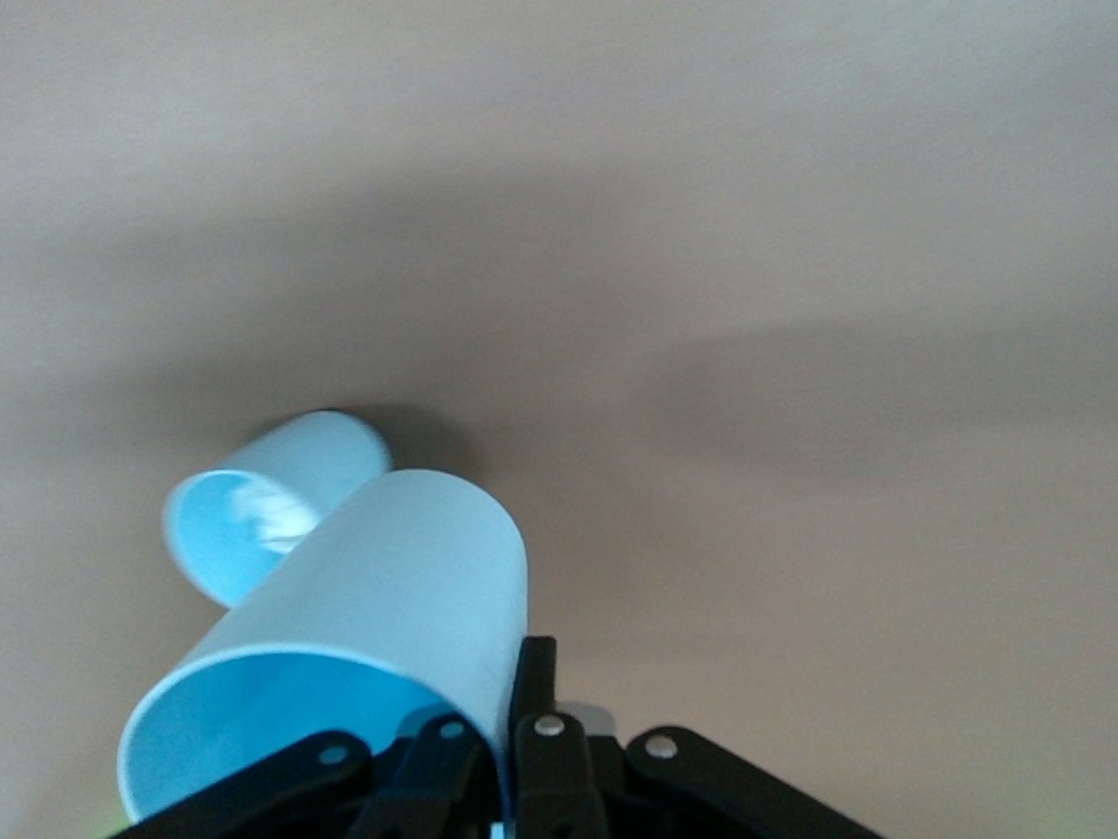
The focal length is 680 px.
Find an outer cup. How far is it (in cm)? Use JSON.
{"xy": [207, 528], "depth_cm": 28.5}
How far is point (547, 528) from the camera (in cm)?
35.2
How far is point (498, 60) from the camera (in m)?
0.260
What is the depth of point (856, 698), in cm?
37.1
